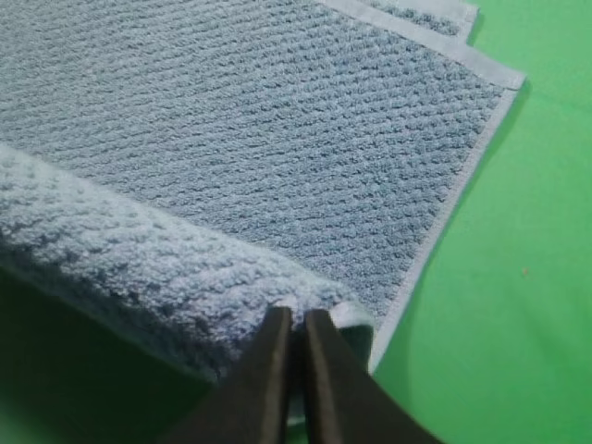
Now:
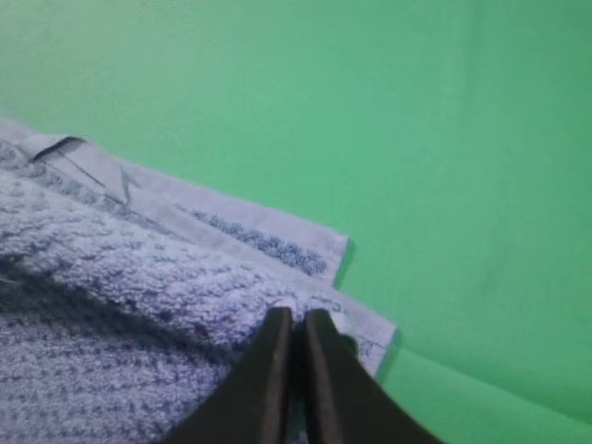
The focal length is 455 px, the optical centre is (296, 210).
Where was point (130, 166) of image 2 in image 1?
out of view
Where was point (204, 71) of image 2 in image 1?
out of view
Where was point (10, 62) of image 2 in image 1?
out of view
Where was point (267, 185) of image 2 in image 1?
out of view
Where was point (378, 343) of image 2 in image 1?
[510, 87]
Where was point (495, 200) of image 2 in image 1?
out of view
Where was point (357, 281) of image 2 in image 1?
[486, 43]
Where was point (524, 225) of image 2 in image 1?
out of view
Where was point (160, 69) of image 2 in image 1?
out of view
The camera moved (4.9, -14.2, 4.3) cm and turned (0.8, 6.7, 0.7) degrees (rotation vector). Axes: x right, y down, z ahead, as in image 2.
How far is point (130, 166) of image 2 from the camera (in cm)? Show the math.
Match in image 1: out of view, so can't triangulate
Depth by eye ≈ 27.2 cm
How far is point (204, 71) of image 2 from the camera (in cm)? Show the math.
Match in image 1: out of view, so can't triangulate
Depth by eye ≈ 29.7 cm
